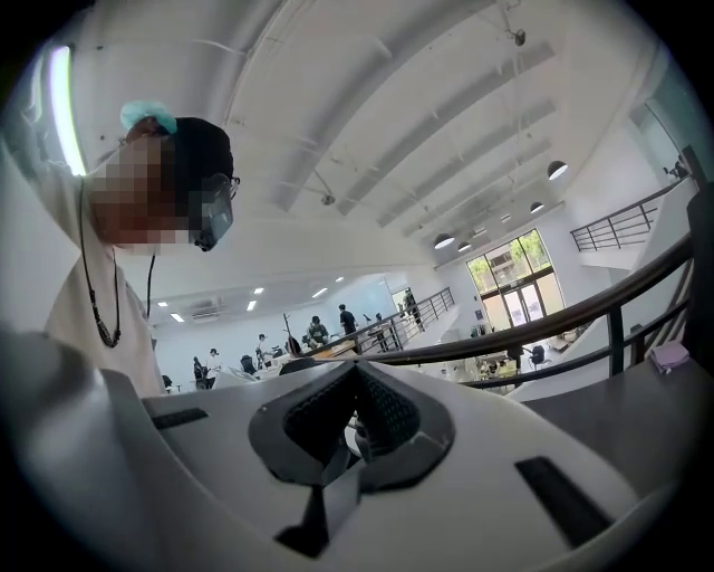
Please report the distance between the lens and the point at (280, 212). -> 282.8 centimeters.
How far into the scene is the point at (485, 349), counting from the camera? -> 57.8 centimeters.
what is distance of the point at (462, 346) to the camera -> 65.2 centimeters.
How far from the point at (462, 346) is the point at (485, 349)? -> 10.2 centimeters.
